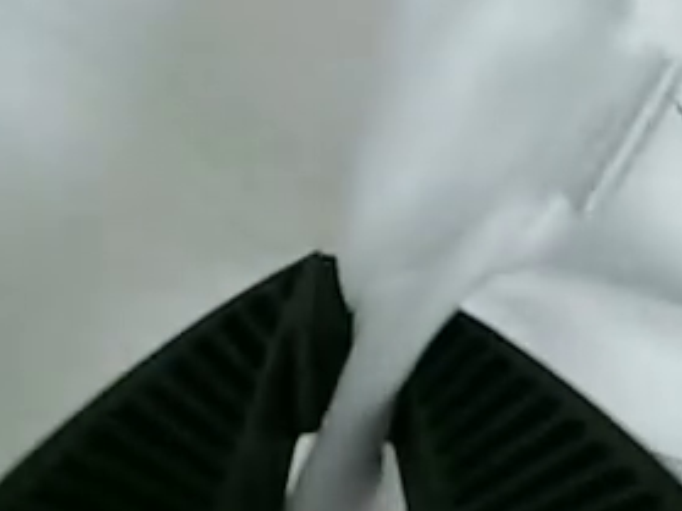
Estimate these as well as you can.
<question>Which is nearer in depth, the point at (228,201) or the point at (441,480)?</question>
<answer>point at (441,480)</answer>
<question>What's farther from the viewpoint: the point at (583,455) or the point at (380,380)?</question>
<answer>point at (380,380)</answer>
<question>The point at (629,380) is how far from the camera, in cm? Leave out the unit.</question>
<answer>17.9</answer>
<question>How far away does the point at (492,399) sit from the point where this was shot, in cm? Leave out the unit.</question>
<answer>11.1</answer>
